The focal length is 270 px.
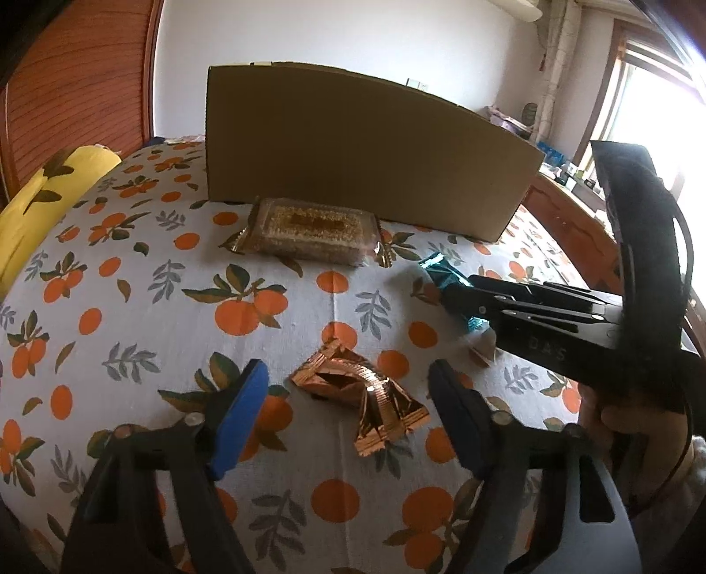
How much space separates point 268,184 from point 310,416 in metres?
0.181

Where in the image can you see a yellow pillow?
[39,207]

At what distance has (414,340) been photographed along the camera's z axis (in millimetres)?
161

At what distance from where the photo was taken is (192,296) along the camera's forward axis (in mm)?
143

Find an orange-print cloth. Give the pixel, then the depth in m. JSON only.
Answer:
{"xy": [176, 309], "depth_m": 0.135}

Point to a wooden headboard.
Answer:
(79,79)

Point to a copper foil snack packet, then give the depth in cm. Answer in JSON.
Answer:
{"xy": [362, 402], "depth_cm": 10.8}

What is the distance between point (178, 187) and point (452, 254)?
11.05 inches

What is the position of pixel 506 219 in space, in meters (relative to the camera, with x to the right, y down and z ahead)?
(0.168, -0.079, 0.251)

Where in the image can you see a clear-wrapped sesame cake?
[308,232]

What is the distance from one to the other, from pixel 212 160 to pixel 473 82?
2265mm

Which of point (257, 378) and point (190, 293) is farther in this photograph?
point (190, 293)

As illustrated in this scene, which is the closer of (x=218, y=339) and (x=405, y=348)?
(x=218, y=339)

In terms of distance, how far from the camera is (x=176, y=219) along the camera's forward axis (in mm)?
187

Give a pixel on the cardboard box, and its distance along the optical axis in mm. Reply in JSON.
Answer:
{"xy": [353, 149], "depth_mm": 190}

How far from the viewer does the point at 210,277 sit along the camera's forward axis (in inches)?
6.16

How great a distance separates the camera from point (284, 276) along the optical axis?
17.3 centimetres

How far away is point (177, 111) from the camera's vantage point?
1355mm

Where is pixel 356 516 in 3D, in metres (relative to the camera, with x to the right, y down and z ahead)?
(0.002, 0.096, 0.087)

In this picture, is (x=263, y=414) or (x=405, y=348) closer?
(x=263, y=414)

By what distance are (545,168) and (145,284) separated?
1.911 m

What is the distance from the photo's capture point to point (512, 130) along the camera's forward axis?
1.524 meters

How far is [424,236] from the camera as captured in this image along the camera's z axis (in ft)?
0.811
